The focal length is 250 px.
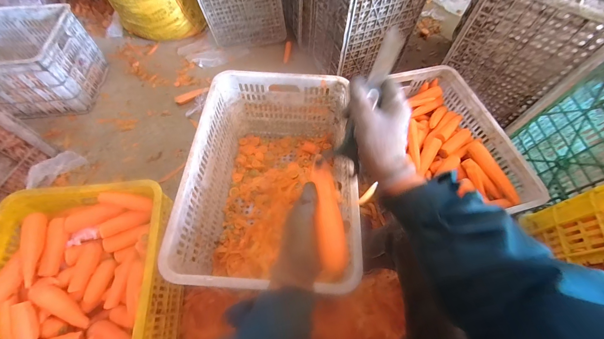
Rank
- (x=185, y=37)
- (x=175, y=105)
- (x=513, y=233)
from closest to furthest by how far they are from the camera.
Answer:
(x=513, y=233) < (x=175, y=105) < (x=185, y=37)

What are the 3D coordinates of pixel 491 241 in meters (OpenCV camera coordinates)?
(0.189, 0.072, 0.253)

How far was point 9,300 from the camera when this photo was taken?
58.5 cm

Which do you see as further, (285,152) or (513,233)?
(285,152)

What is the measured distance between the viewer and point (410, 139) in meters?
0.811

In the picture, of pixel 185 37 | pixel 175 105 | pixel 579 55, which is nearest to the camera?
pixel 579 55

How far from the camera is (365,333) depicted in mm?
620

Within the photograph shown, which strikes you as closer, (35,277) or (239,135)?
(35,277)

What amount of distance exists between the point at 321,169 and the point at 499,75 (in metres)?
0.937

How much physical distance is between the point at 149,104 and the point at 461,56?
134.1 cm

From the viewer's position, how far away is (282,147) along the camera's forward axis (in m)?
1.037

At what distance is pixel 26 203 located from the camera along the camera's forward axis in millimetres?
639

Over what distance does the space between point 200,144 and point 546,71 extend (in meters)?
1.102

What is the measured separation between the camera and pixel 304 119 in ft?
3.201

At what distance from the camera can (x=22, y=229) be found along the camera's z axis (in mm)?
619

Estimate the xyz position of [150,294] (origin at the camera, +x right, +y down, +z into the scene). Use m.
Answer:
(-0.325, 0.267, 0.545)

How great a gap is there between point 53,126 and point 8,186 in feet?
1.156

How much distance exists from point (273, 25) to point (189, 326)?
1.329m

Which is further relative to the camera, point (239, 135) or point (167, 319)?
point (239, 135)

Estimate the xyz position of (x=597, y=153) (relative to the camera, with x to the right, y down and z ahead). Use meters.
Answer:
(0.780, -0.042, 0.673)

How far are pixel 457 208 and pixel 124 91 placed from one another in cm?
147.3

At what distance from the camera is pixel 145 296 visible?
1.748ft

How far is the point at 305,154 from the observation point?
1.013 meters
